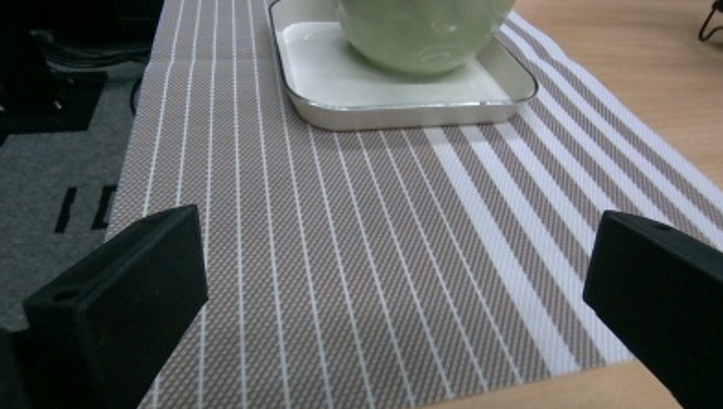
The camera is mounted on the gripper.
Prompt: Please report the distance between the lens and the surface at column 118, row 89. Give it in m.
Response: 1.260 m

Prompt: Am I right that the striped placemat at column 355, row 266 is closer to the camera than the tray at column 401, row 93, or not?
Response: yes

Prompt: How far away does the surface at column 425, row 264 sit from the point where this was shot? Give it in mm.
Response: 163 mm

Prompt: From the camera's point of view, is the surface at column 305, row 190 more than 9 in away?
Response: no

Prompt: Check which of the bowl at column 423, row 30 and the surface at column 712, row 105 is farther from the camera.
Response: the surface at column 712, row 105

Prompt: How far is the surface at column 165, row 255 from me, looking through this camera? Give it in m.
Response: 0.074 m

